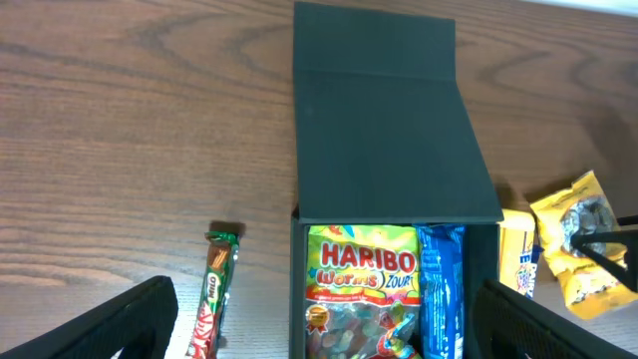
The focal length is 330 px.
pointing line of jaws within 4 cm of the box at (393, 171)
A: No
B: Yes
A
what's the side-to-side gap from the fingers to the green wrapper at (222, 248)
A: right by 9.7 cm
B: left by 9.7 cm
B
Checking alignment with the Haribo packet at (362, 277): does the arm go left or right?
A: left
B: right
B
